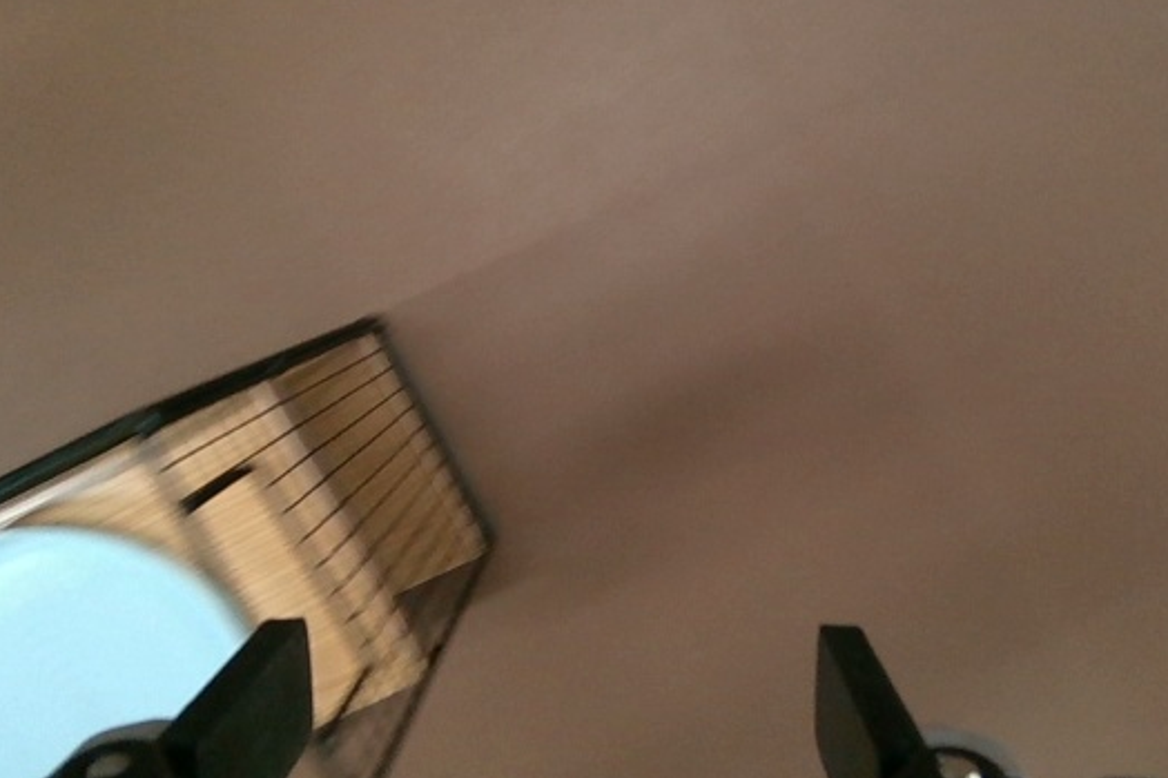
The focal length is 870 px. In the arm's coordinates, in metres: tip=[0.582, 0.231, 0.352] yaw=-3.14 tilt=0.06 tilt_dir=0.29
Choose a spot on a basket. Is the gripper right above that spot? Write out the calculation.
Basket: at (290, 489)
Where the gripper would land: (641, 352)
Error right in the image ≈ -0.151 m
Error up in the image ≈ -0.037 m
Image right, in the arm's axes = (cos(yaw), sin(yaw)) = (cos(-3.14), sin(-3.14)) = (-1.000, -0.002)
Image up, in the arm's axes = (-sin(yaw), cos(yaw)) = (0.002, -1.000)
Move = error right × image right + error up × image up = -0.151 × (-1.000, -0.002) + (-0.037) × (0.002, -1.000) = (0.151, 0.037) m
Goal = tip + move = (0.582, 0.231) + (0.151, 0.037) = (0.733, 0.268) m
Length of the move = √(0.151² + 0.037²) = 0.155 m
Lined up (within 0.02 m)? 0.155 ≥ 0.02, so no
